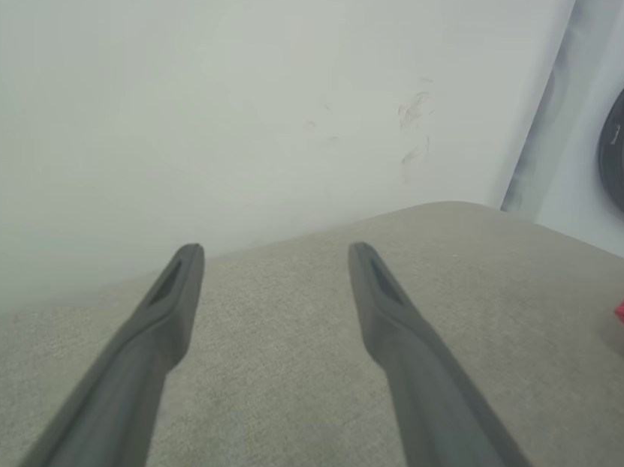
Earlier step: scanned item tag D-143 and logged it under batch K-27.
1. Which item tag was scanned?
The scanned item tag was D-143.
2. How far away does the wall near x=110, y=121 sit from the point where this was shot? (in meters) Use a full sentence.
Measured from the camera, the wall near x=110, y=121 is 0.396 m away.
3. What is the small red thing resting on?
The grey surface
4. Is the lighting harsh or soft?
The lighting is soft and even, with a slightly hazy look.
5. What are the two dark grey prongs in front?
They are the gripper's fingers.
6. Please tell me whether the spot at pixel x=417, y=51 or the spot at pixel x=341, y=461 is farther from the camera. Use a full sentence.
Comparing how far the spot at pixel x=417, y=51 and the spot at pixel x=341, y=461 are from the camera, the farther is the spot at pixel x=417, y=51.
